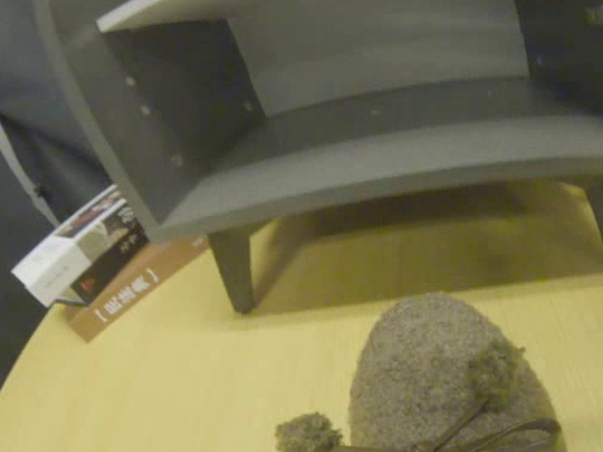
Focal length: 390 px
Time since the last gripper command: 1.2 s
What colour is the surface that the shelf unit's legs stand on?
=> Pale yellow
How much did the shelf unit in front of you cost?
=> I can't tell its price from the photo.
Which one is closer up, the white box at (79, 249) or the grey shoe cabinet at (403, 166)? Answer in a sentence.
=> In the comparison between the white box at (79, 249) and the grey shoe cabinet at (403, 166), the closer to the camera is the grey shoe cabinet.
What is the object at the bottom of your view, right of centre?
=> A fuzzy, rounded slipper-like item
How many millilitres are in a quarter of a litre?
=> 250 millilitres
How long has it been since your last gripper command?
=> 1.2 s
